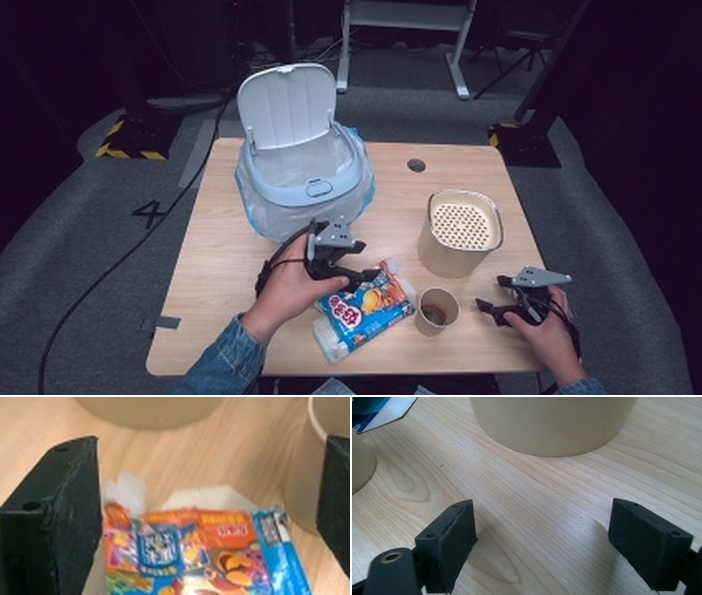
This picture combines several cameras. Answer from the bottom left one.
<question>Is the point at (x=215, y=402) more in the foreground than the point at (x=234, y=547)? Answer in JSON.</question>
<answer>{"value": false}</answer>
<question>Compute the depth of the point at (x=106, y=489) in camera coordinates. Report lengths in millimeters. Roughly is fine. Answer in JSON.</question>
<answer>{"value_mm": 274}</answer>
<question>Does the point at (x=195, y=450) appear deeper in the image than the point at (x=92, y=514)? Answer in JSON.</question>
<answer>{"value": true}</answer>
